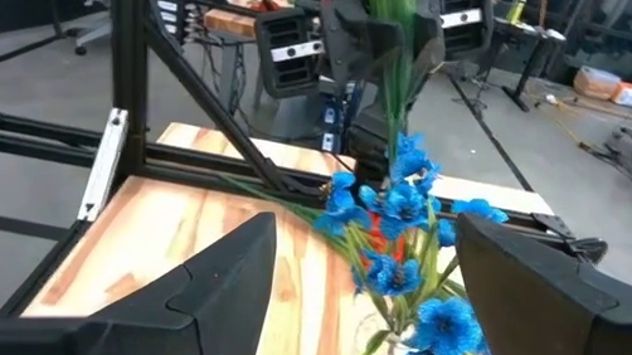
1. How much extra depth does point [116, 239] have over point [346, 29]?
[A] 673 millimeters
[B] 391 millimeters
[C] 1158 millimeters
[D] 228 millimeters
D
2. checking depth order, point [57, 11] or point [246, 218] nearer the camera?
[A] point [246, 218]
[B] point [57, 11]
A
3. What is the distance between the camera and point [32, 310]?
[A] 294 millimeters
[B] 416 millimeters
B
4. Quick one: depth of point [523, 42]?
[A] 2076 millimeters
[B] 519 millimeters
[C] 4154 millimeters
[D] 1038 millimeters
C
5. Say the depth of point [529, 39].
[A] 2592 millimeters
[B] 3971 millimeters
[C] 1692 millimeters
B
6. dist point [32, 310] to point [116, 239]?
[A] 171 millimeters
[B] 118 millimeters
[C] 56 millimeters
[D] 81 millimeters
B
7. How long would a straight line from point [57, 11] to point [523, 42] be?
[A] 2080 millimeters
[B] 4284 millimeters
B
